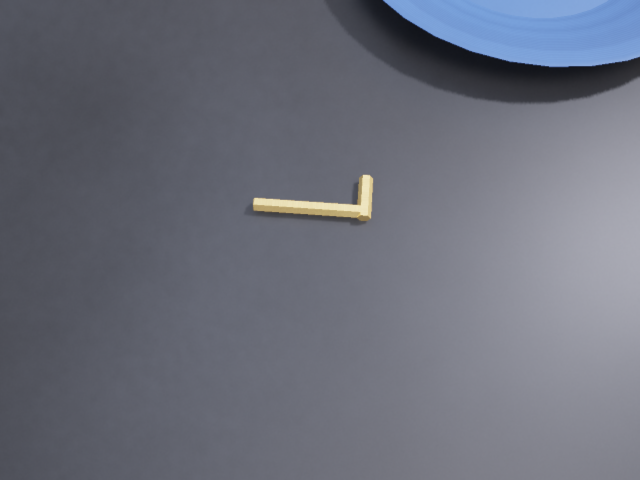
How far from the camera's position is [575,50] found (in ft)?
0.932

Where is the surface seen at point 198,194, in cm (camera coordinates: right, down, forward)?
(-5.5, -2.1, 27.1)

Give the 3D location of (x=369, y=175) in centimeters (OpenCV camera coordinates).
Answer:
(2.2, -2.9, 26.8)

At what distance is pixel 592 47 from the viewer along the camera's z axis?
11.23 inches

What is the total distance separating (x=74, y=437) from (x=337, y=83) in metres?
0.198

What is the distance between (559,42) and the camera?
11.40 inches

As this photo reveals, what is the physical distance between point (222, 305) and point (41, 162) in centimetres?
11.4

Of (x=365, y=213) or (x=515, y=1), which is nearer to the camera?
(x=365, y=213)

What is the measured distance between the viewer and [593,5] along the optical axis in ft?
1.024

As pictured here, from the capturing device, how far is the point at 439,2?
305mm

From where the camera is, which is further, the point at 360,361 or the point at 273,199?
the point at 273,199

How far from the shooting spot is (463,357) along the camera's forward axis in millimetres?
239

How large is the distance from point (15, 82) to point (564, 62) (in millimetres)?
268

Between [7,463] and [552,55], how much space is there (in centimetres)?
29.0

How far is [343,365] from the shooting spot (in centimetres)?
23.8

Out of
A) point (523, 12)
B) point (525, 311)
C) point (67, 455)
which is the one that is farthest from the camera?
point (523, 12)

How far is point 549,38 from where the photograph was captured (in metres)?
0.293
